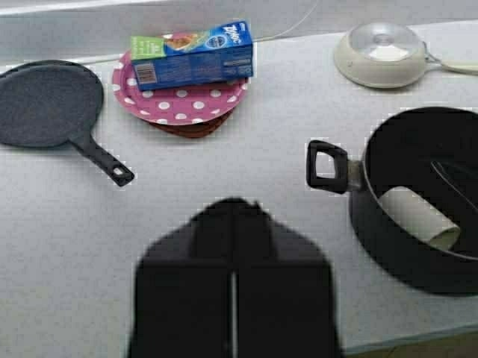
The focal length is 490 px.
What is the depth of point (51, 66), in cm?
76.9
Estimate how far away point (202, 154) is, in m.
0.69
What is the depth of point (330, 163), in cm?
68.6
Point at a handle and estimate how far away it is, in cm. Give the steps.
Pixel: (337, 184)
Endpoints: (306, 165), (347, 168)
Span in pixels = sqrt((347 - 306)^2 + (168 - 165)^2) = 41 px
Actual span ≈ 4.8 cm
Distance from the camera = focal length * actual span / span in pixels = 490 * 4.8 / 41 = 57.4 cm
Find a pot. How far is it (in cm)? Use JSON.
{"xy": [422, 149], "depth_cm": 66.9}
